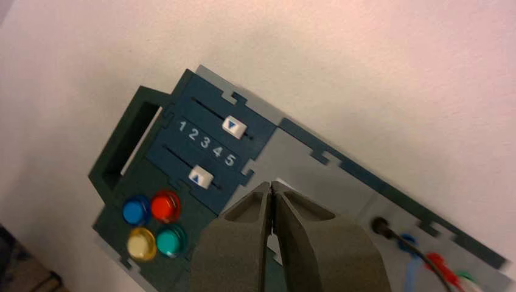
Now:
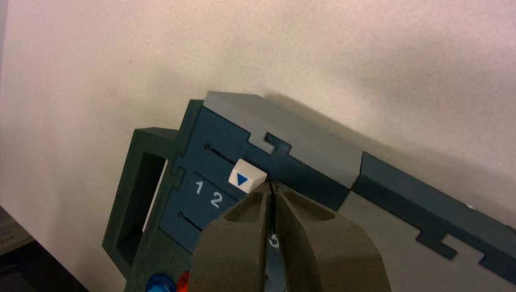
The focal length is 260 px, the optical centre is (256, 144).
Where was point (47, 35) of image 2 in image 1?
[54, 19]
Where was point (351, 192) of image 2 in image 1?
[278, 128]
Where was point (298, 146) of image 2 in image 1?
[251, 101]
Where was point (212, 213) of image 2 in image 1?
[188, 143]
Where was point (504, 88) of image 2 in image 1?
[371, 97]
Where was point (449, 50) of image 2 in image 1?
[345, 72]
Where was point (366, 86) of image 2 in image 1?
[298, 87]
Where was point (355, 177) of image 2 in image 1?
[280, 119]
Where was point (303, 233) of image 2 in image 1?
on the gripper
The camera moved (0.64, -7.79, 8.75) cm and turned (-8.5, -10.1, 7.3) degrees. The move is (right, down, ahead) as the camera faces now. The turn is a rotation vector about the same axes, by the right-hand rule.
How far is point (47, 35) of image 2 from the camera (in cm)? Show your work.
Match in image 1: (54, 19)
Lens distortion: small
Corrected for the turn = (54, 19) rotated by (8.5, 10.1, -7.3) degrees = (93, 10)
Disparity in x = 93 - 47 = 46 px
Pixels from centre = 93 - 256 = -163 px
Depth = (focal length * move right - pixels from centre * move ahead) / disparity = (260 * 0.64 - (-163) * 8.75) / 46 = (166.4 - (-1426.25)) / 46 = 1592.65 / 46 = 34.6 cm
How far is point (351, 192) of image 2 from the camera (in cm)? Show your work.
Match in image 1: (278, 128)
Lens distortion: small
Corrected for the turn = (278, 128) rotated by (8.5, 10.1, -7.3) degrees = (321, 82)
Disparity in y = 82 - 192 = -110 px
Pixels from centre = 82 - 144 = -62 px
Depth = (focal length * move down - pixels from centre * move ahead) / disparity = (260 * (-7.79) - (-62) * 8.75) / (-110) = (-2025.4 - (-542.5)) / (-110) = -1482.9 / (-110) = 13.5 cm
